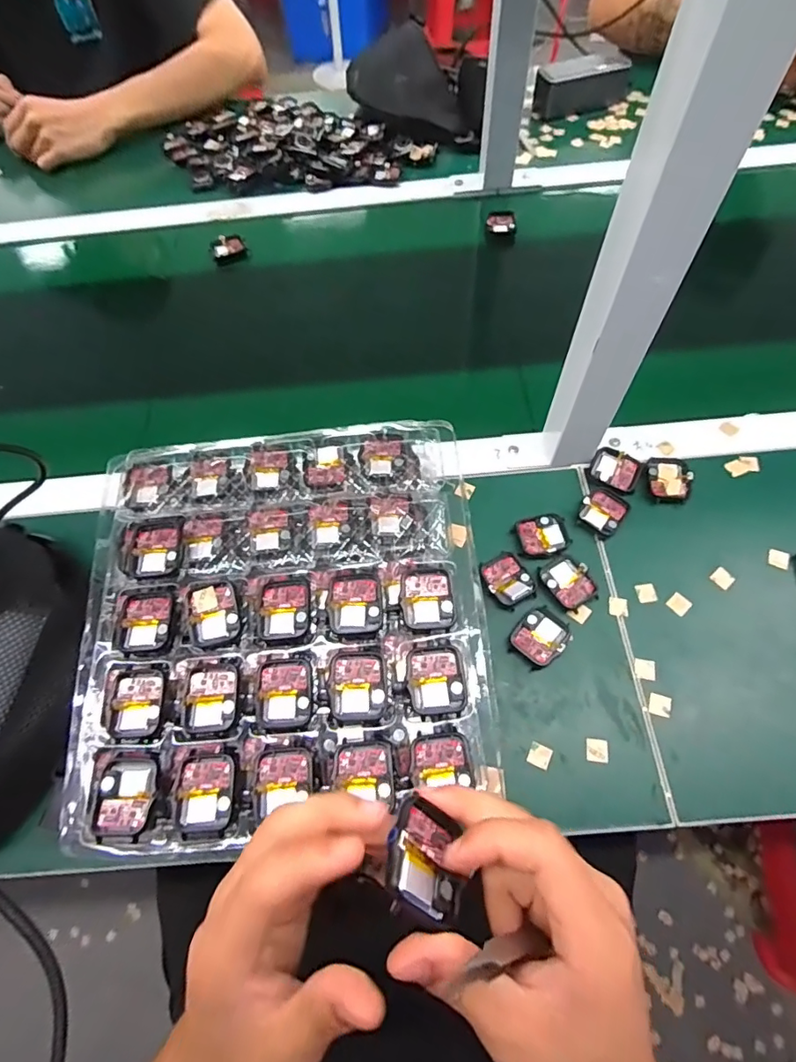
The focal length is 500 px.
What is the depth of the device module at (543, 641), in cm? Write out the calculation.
Opposite edges: (558, 617), (524, 659)
Physical span ≈ 4.4 cm
Apparent span = sqrt((558 - 524)^2 + (659 - 617)^2) = 54 px
Depth = focal length * physical span / apparent span = 500 * 4.4 / 54 = 40.7 cm
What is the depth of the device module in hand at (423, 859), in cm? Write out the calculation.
Opposite edges: (417, 792), (417, 918)
Physical span ≈ 5.5 cm
Apparent span = 918 - 792 = 126 px
Depth = focal length * physical span / apparent span = 500 * 5.5 / 126 = 21.8 cm
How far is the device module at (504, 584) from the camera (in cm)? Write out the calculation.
Opposite edges: (491, 560), (523, 601)
Physical span ≈ 4.5 cm
Apparent span = sqrt((523 - 491)^2 + (601 - 560)^2) = 52 px
Depth = focal length * physical span / apparent span = 500 * 4.5 / 52 = 43.3 cm
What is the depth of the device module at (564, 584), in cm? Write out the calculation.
Opposite edges: (554, 560), (583, 605)
Physical span ≈ 4.6 cm
Apparent span = sqrt((583 - 554)^2 + (605 - 560)^2) = 54 px
Depth = focal length * physical span / apparent span = 500 * 4.6 / 54 = 42.6 cm
